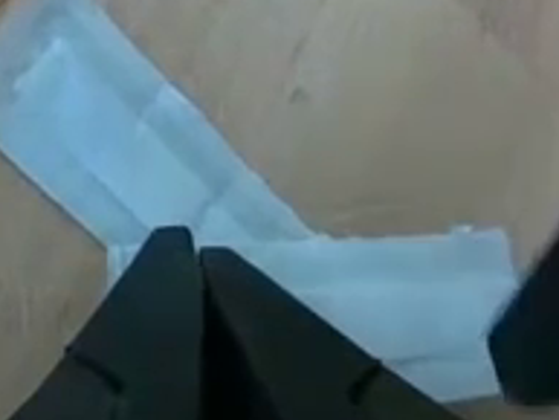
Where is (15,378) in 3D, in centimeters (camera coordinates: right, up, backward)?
(-3.9, -2.5, -13.5)

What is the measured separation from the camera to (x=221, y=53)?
0.536 feet

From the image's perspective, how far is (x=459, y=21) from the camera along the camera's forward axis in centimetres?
19.4

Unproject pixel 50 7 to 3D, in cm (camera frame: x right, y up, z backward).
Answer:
(-3.8, 3.3, -14.8)

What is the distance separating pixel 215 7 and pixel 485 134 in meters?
0.06

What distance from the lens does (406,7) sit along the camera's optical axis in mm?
187

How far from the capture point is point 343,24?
178 millimetres

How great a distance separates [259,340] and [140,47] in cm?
8.5

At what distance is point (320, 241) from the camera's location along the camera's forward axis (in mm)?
165

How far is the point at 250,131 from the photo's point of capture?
163mm

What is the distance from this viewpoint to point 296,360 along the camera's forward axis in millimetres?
80

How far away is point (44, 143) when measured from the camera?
144 mm

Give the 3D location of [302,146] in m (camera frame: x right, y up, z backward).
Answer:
(0.003, 0.011, -0.168)

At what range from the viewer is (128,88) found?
15.2cm

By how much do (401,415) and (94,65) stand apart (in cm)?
9.5

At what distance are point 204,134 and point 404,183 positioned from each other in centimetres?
4.0
